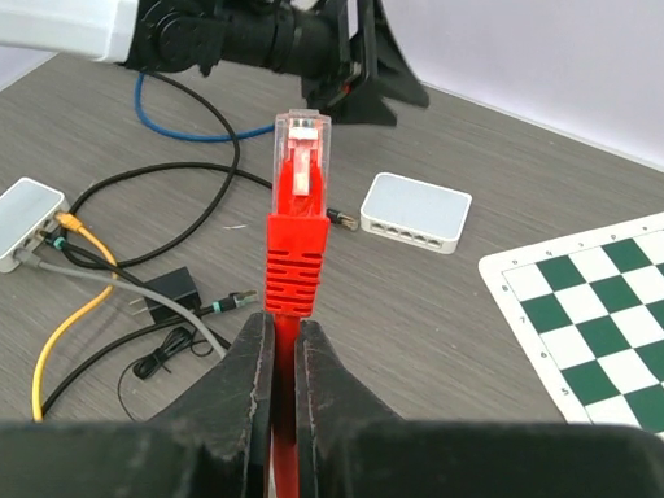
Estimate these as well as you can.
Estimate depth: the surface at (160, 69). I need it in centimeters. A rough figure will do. approx. 42 cm
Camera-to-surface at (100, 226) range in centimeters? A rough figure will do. approx. 60 cm
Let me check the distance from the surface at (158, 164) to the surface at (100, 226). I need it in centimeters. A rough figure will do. approx. 11 cm
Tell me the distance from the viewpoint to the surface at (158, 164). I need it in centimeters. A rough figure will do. approx. 66 cm
